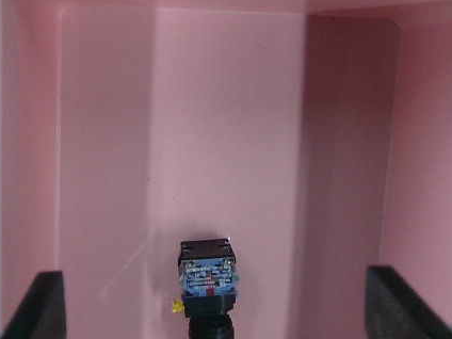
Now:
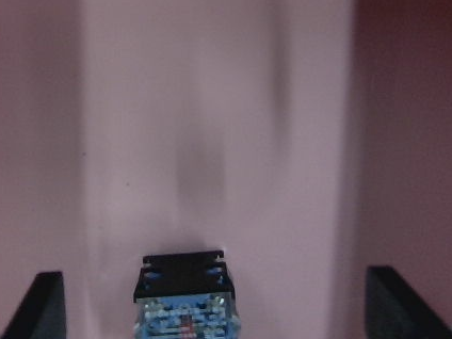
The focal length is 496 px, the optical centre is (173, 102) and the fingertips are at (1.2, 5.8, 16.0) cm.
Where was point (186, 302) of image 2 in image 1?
[209, 263]
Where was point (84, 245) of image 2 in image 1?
[146, 235]
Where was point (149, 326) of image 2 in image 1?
[188, 277]
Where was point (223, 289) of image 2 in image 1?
[230, 255]
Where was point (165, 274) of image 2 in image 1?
[196, 249]
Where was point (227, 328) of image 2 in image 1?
[232, 278]
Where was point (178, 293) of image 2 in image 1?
[205, 257]
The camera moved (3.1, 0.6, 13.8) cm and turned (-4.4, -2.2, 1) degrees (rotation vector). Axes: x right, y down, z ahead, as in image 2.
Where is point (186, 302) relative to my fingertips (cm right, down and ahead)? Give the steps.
Same point in image 1: (209, 263)
Lens distortion: small
Without the rotation = (209, 263) rotated by (4.4, 2.2, -1) degrees = (230, 222)
Shift in y = 222 − 302 = -80 px
Pixels from centre = 222 − 102 = 120 px
Depth = (focal length × move down − pixels from centre × move ahead) / shift = (496 × 0.6 − 120 × 13.8) / (-80) = (297.6 − 1656) / (-80) = -1358.4 / (-80) = 17.0 cm
Right of the camera = (x − centre x) × depth / focal length = (186 − 173) × 17.0 / 496 = 0.4 cm
Down from the camera = (y − centre y) × depth / focal length = (302 − 102) × 17.0 / 496 = 6.9 cm
Offset = (right, down, depth) − fingertips = (0.4, 6.9, 17.0) − (1.2, 5.8, 16.0) = (-0.8, 1.1, 1.0) cm
Between the fingers? maybe
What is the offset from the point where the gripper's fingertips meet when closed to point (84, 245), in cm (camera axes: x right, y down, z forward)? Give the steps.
Same point in image 1: (146, 235)
Lens distortion: small
Without the rotation = (146, 235) rotated by (4.4, 2.2, -1) degrees = (167, 195)
Shift in x = 167 − 84 = 83 px
Pixels from centre = 167 − 173 = -6 px
Depth = (focal length × move right − pixels from centre × move ahead) / shift = (496 × 3.1 − (-6) × 13.8) / 83 = (1537.6 − (-82.8)) / 83 = 1620.4 / 83 = 19.5 cm
Right of the camera = (x − centre x) × depth / focal length = (84 − 173) × 19.5 / 496 = -3.5 cm
Down from the camera = (y − centre y) × depth / focal length = (245 − 102) × 19.5 / 496 = 5.6 cm
Offset = (right, down, depth) − fingertips = (-3.5, 5.6, 19.5) − (1.2, 5.8, 16.0) = (-4.7, -0.2, 3.5) cm
Between the fingers? no
